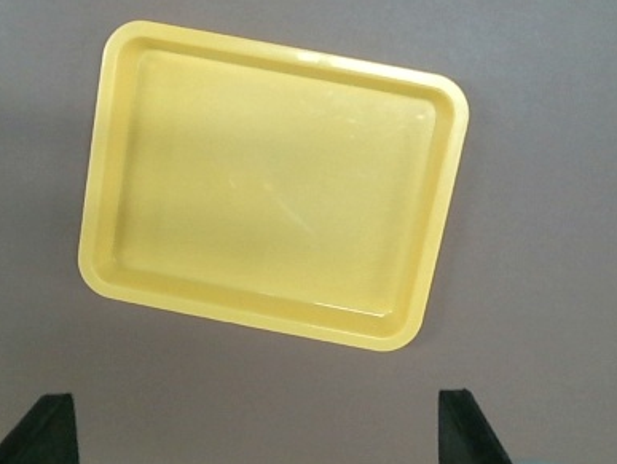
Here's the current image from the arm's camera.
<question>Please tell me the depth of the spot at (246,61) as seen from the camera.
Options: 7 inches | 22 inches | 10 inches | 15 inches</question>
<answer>22 inches</answer>
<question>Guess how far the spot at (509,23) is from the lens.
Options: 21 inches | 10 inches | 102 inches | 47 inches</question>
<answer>21 inches</answer>
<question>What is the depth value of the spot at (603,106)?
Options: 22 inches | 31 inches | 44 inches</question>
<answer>22 inches</answer>
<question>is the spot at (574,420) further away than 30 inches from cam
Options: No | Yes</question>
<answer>No</answer>
